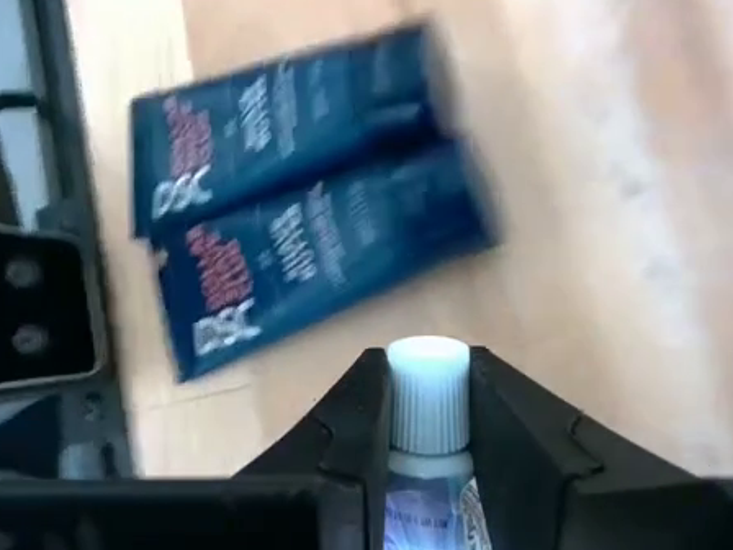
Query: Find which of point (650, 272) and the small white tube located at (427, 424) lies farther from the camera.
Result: Point (650, 272).
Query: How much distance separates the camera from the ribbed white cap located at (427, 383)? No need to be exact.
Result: About 0.09 metres.
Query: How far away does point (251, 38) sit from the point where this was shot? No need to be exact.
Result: About 0.16 metres.
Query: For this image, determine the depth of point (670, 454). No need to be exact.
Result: About 0.12 metres.
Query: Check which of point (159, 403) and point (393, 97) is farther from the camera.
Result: Point (159, 403).
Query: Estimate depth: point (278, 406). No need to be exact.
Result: About 0.15 metres.
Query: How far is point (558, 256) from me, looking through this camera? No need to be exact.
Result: About 0.13 metres.
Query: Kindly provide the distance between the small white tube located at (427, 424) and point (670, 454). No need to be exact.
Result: About 0.07 metres.
